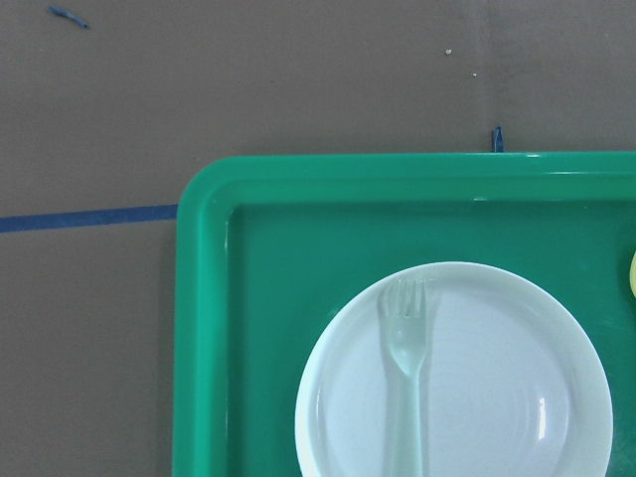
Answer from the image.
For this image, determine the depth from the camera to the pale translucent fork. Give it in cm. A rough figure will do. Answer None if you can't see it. 28
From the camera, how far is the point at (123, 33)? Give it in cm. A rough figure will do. 31
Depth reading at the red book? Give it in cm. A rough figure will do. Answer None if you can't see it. None
